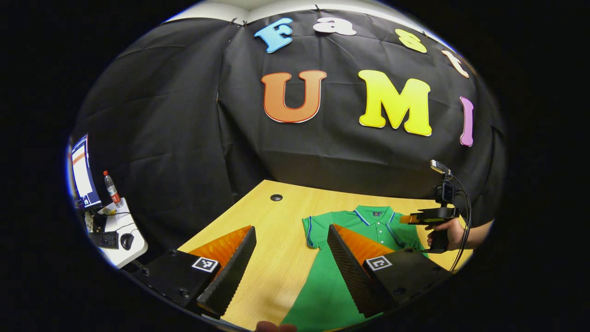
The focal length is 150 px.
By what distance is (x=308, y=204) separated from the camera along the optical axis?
564mm

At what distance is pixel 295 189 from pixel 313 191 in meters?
0.085

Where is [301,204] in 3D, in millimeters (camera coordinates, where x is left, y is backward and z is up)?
(-29, -565, -159)

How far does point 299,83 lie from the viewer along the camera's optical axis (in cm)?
55.7

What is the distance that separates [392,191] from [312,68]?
0.738 m

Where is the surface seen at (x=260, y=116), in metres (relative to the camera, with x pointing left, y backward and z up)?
(0.160, -0.661, 0.282)

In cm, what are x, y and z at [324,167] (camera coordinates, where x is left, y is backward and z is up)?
(-13.8, -64.7, 0.4)

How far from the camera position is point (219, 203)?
29.22 inches

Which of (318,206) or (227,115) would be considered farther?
(227,115)

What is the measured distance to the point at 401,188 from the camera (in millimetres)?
551

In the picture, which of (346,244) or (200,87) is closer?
(346,244)

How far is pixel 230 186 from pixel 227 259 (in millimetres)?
808

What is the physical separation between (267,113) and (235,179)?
1.464 feet

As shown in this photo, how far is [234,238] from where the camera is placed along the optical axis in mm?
110

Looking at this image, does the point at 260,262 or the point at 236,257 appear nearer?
the point at 236,257

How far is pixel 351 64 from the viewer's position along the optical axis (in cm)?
45.3

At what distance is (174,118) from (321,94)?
26.00 inches

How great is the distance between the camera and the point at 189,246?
28.7 cm

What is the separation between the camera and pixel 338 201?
1.916 feet

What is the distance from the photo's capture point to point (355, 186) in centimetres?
63.2

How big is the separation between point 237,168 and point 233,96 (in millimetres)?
441

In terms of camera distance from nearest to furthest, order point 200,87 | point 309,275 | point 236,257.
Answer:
point 236,257 → point 309,275 → point 200,87

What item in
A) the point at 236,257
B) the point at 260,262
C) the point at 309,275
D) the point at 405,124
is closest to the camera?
the point at 236,257
